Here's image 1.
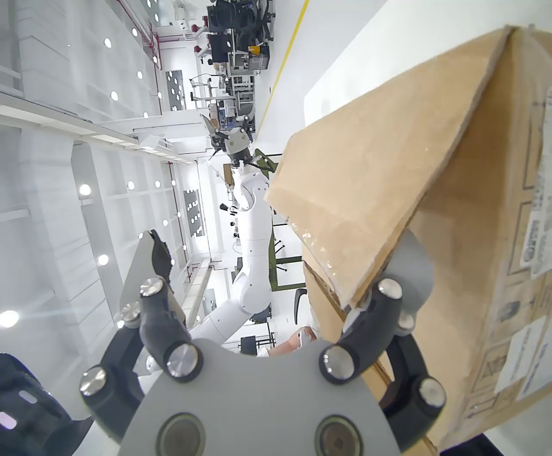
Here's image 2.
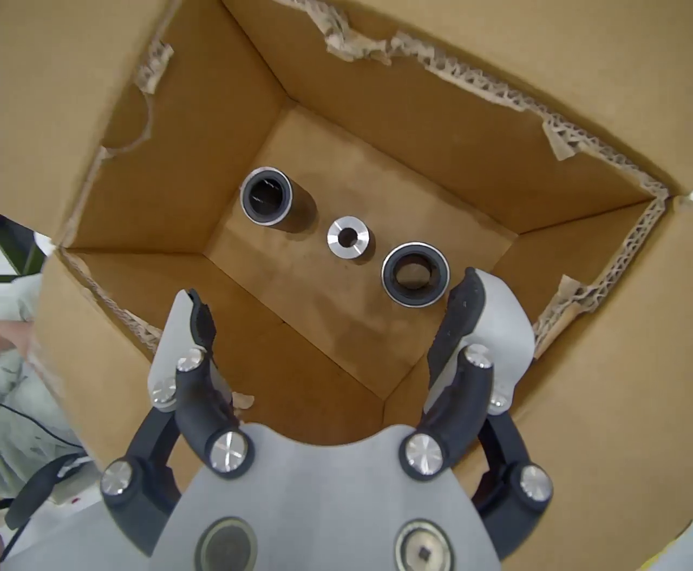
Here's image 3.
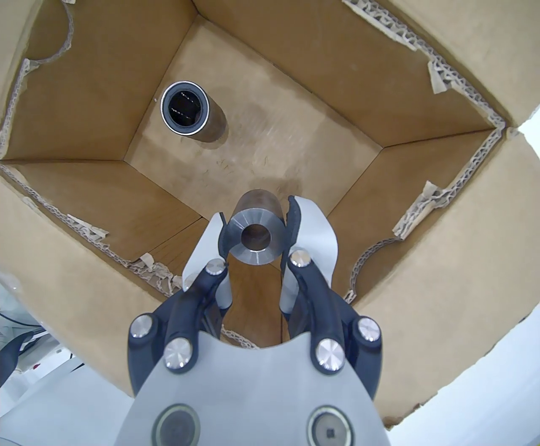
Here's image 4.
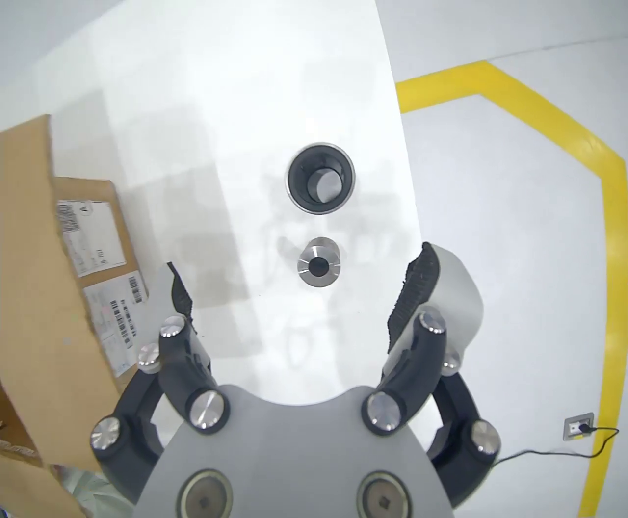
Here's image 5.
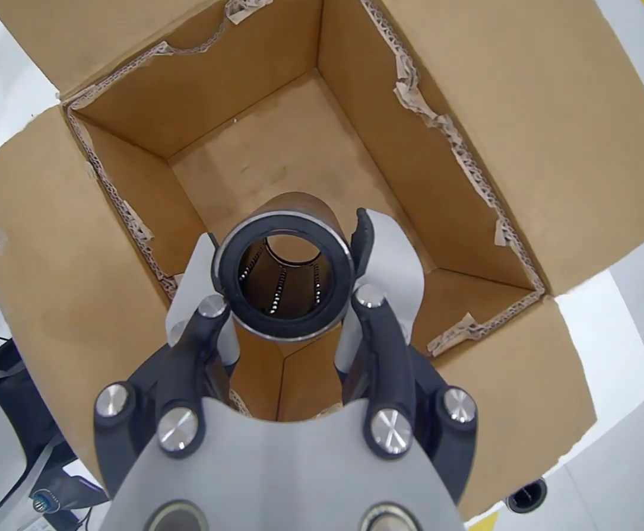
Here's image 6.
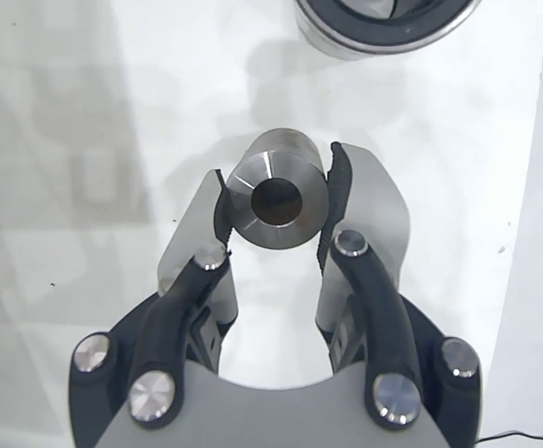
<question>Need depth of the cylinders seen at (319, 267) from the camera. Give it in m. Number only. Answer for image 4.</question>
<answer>0.20</answer>
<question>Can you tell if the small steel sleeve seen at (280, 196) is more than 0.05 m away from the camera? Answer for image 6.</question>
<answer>Yep</answer>
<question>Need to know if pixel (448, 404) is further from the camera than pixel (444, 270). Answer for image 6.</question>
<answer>Nope</answer>
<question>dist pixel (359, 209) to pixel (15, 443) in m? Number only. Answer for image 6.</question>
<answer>0.40</answer>
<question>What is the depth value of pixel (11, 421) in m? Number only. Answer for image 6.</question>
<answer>0.29</answer>
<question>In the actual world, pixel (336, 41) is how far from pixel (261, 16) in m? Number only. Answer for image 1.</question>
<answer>2.41</answer>
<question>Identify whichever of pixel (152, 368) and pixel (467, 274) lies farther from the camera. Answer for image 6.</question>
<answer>pixel (467, 274)</answer>
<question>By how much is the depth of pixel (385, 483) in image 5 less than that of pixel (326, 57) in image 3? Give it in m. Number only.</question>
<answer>0.10</answer>
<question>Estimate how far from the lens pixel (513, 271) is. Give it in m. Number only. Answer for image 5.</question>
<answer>0.22</answer>
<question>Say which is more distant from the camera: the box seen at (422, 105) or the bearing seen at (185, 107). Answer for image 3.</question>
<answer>bearing</answer>
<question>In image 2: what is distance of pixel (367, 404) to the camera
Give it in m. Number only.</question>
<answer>0.26</answer>
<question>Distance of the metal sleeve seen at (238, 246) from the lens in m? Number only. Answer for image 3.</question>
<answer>0.12</answer>
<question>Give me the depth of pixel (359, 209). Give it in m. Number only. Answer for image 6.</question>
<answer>0.09</answer>
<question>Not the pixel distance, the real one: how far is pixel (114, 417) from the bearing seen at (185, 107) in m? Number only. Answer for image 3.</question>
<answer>0.45</answer>
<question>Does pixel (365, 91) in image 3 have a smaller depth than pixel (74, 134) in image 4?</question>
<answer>Yep</answer>
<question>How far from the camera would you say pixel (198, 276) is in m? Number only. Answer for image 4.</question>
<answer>0.28</answer>
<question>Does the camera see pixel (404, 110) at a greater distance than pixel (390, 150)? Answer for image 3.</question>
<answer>Nope</answer>
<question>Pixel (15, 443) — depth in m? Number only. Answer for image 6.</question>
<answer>0.31</answer>
